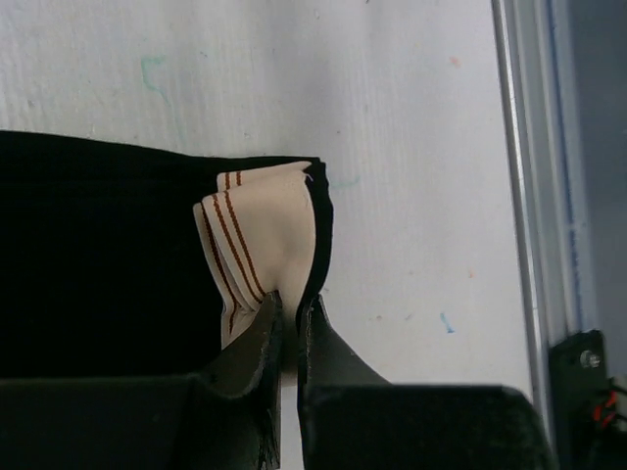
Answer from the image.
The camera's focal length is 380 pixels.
Operator: Camera-to-point at [289, 51] range? A rough figure will do.
Robot: 17 centimetres.
Operator: Depth of the point at [173, 74] from the viewer? A rough figure will do.
Robot: 14 centimetres.
Operator: What is the Euclidean distance between the point at [289, 51] and the point at [377, 286]? A rough figure will do.
Robot: 12 centimetres.
Operator: What is the distance between the point at [587, 429] and the point at [173, 74], measured point to point? A rough figure will do.
Robot: 36 centimetres.
Operator: Is the point at [540, 348] or is the point at [377, 286] the farther one from the camera?
Robot: The point at [540, 348].
